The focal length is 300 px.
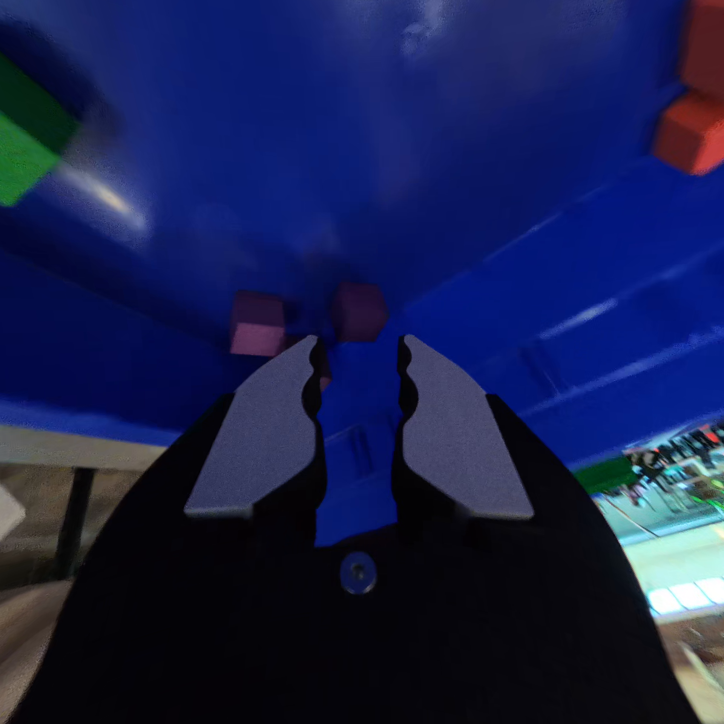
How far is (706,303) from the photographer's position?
10.6 cm

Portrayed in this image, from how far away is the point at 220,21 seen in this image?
70 millimetres

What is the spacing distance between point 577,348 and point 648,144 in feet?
0.287

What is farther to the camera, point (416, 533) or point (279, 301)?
point (279, 301)

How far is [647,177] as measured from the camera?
12.7cm

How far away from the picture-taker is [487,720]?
3.6 cm

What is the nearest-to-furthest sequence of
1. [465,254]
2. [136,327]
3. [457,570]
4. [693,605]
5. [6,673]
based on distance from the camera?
[457,570] < [136,327] < [465,254] < [6,673] < [693,605]

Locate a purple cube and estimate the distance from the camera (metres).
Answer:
[358, 313], 0.132 metres

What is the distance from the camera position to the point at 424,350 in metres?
0.115

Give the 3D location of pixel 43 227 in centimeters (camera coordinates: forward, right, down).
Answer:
(9.4, -9.9, -4.2)

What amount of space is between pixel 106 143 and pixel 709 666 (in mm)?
7677

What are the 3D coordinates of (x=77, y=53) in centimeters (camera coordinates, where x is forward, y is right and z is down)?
(6.9, -6.4, -7.0)

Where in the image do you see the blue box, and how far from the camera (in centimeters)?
[352,137], 9.6 centimeters

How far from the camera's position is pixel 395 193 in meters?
0.114

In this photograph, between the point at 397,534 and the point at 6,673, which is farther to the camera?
the point at 6,673

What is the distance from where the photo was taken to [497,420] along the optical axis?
84 millimetres

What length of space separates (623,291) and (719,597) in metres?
7.327

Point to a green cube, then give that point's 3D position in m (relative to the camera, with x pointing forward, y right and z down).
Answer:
[27,149], at (0.063, -0.070, -0.044)

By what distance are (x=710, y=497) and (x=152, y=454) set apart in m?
7.038

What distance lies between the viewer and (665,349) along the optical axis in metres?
0.108
